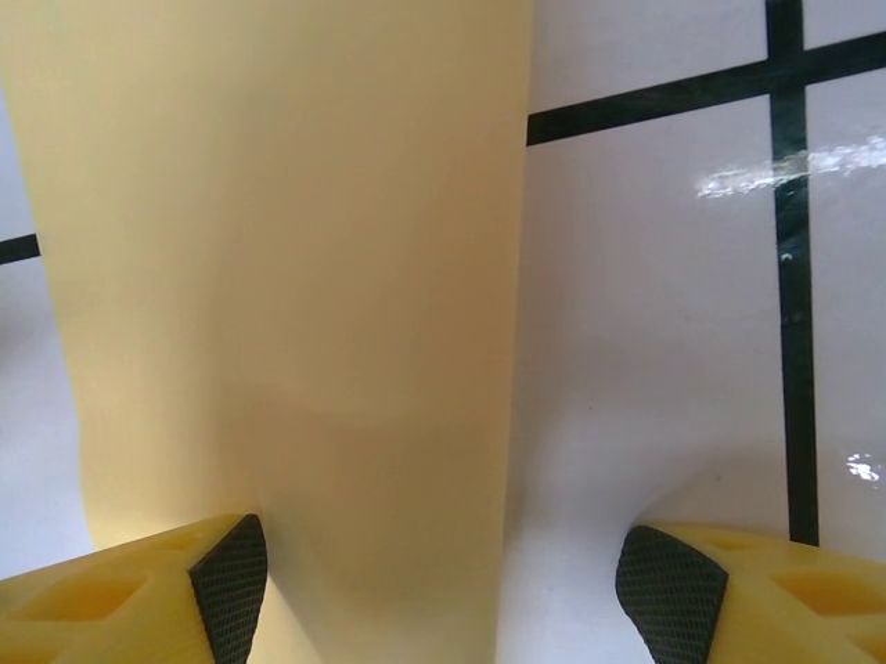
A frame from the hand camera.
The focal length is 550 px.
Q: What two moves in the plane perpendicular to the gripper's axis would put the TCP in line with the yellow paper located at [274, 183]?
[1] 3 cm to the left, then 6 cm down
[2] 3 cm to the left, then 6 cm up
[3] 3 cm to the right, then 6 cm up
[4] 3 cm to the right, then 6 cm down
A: 2
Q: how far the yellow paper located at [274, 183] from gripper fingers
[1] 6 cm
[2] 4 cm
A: 1
